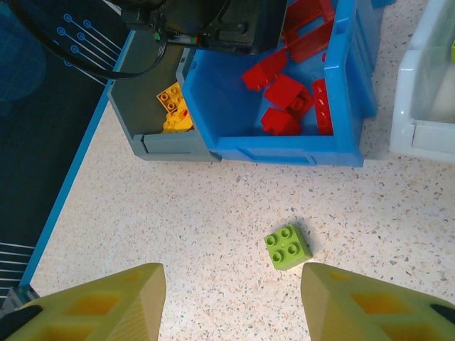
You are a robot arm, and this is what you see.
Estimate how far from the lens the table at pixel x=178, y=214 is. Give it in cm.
approx. 37.6 centimetres
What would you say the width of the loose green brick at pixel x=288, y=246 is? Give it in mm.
approx. 35 millimetres
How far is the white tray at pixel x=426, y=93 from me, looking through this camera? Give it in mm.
approx. 212 millimetres
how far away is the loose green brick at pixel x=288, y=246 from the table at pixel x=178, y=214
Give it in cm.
approx. 17.7 centimetres
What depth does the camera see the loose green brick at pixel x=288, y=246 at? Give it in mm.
approx. 245 millimetres
